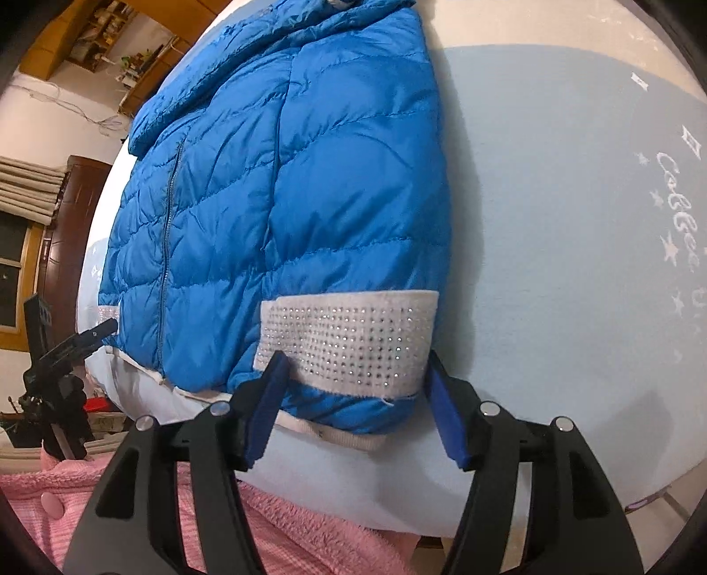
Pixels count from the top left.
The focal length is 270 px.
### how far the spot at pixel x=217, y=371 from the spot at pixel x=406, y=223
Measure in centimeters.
Somewhere around 13.3 centimeters.

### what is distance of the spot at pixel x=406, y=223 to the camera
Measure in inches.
3.6 inches from the camera.

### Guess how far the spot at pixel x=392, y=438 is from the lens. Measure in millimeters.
Close to 118 millimeters.

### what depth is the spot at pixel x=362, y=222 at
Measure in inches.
It's roughly 3.9 inches from the lens.

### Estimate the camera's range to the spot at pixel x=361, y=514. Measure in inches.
Roughly 4.7 inches from the viewpoint.

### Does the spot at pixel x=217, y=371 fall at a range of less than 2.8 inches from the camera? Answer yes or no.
no

